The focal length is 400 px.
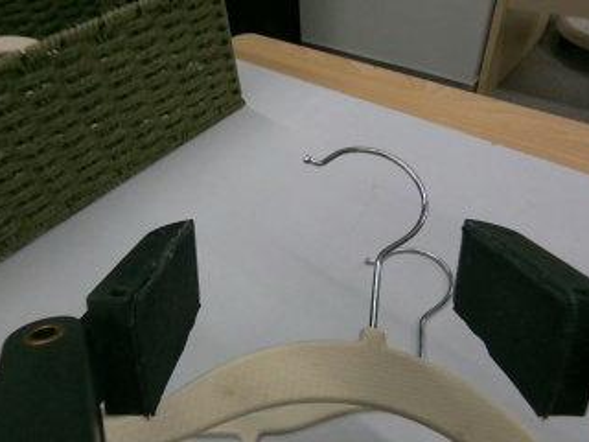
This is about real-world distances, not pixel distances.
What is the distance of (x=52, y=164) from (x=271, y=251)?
17.2 centimetres

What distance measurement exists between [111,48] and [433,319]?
0.278 meters

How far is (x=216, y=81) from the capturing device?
357 mm

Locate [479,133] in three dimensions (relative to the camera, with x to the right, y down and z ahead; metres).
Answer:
(0.166, -0.078, 0.358)

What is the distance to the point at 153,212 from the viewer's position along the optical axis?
1.002 ft

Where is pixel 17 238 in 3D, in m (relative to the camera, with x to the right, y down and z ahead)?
(-0.202, 0.013, 0.288)

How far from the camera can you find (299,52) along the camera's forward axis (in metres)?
0.509

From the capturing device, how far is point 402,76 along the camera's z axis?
1.457 feet

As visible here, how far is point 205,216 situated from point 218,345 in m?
0.105

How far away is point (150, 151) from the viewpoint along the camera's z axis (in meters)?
0.338

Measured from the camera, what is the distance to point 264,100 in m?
0.399

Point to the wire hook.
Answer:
(426, 203)

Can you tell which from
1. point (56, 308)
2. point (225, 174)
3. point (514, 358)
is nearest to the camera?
point (514, 358)

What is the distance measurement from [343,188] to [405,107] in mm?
153

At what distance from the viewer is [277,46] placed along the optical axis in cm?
52.8

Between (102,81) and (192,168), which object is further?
(192,168)

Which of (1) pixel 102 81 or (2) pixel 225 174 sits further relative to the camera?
(2) pixel 225 174

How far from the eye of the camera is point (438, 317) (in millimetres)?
221
